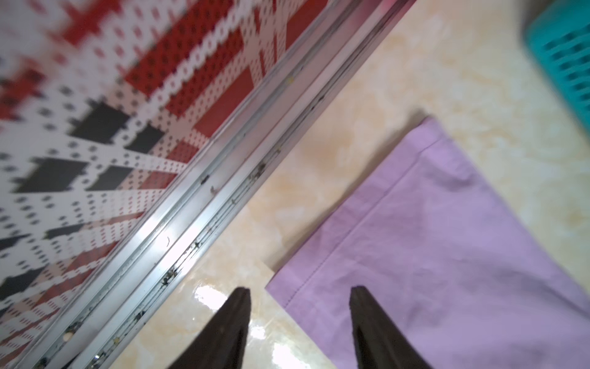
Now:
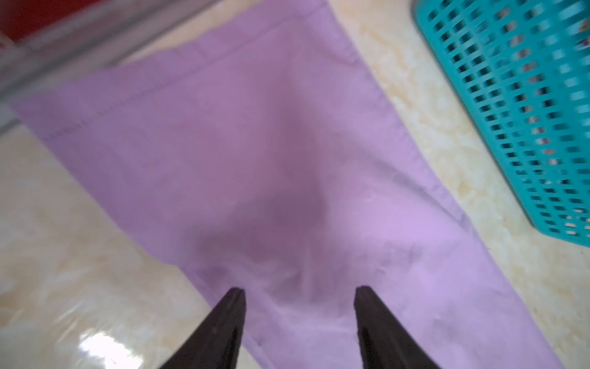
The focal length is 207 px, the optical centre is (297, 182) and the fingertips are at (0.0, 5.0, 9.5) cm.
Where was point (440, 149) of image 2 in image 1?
[549, 181]
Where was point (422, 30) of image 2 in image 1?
[535, 55]
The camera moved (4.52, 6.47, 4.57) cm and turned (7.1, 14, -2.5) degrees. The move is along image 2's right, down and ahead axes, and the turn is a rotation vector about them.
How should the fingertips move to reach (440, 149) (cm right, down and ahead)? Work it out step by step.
Match in image 1: (549, 181)
Lens distortion: small
With the camera's turn undone = (549, 181) rotated by (-7.1, -14, 2.5) degrees = (452, 212)
Parallax in y = 212 - 149 = 63 px
Pixels from centre = 212 - 182 = 30 px
Depth = (focal length * move down - pixels from centre * move ahead) / parallax = (207 * 6.47 - 30 * 4.57) / 63 = (1339.29 - 137.1) / 63 = 1202.19 / 63 = 19.1 cm
Right of the camera: about 13.2 cm
Down from the camera: about -2.8 cm
Offset = (right, down, depth) - fingertips = (13.2, -2.8, 19.1) - (0.0, 5.0, 9.5) = (13.2, -7.8, 9.6) cm
Between the fingers? no
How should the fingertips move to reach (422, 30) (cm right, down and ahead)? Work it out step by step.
Match in image 1: (535, 55)
Lens distortion: small
With the camera's turn undone = (535, 55) rotated by (-7.1, -14, 2.5) degrees = (437, 115)
Parallax in y = 115 - 30 = 85 px
Pixels from centre = 115 - 182 = -67 px
Depth = (focal length * move down - pixels from centre * move ahead) / parallax = (207 * 6.47 - (-67) * 4.57) / 85 = (1339.29 - (-306.19)) / 85 = 1645.48 / 85 = 19.4 cm
Right of the camera: about 11.7 cm
Down from the camera: about -13.3 cm
Offset = (right, down, depth) - fingertips = (11.7, -13.3, 19.4) - (0.0, 5.0, 9.5) = (11.7, -18.3, 9.9) cm
Between the fingers? no
